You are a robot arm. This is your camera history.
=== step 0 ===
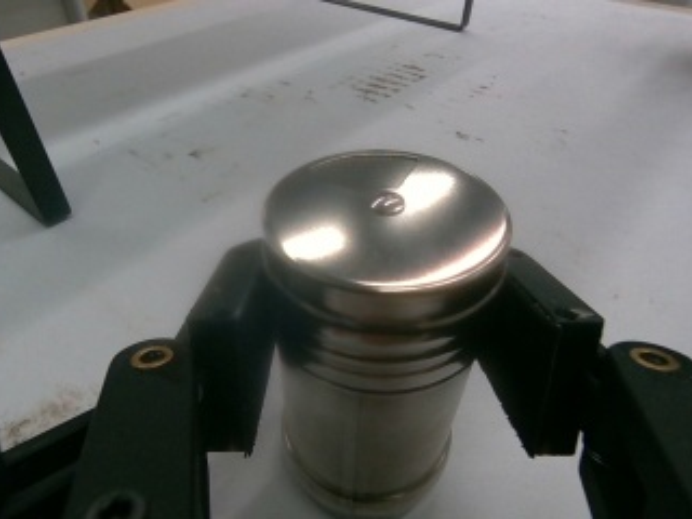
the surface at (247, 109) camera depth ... 28 centimetres
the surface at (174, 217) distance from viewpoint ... 20 centimetres
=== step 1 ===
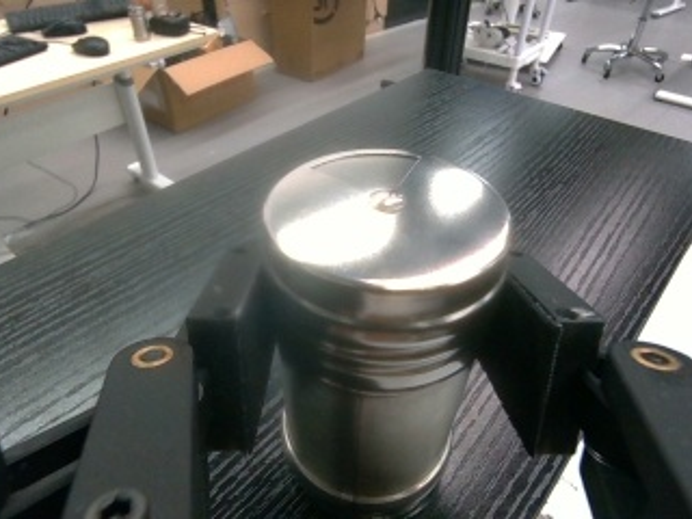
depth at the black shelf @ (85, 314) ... 16 centimetres
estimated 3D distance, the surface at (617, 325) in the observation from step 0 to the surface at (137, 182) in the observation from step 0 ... 21 centimetres
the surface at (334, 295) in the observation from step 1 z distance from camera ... 6 centimetres
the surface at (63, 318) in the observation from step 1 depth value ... 16 centimetres
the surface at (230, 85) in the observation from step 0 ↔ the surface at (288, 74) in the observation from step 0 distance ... 4 centimetres
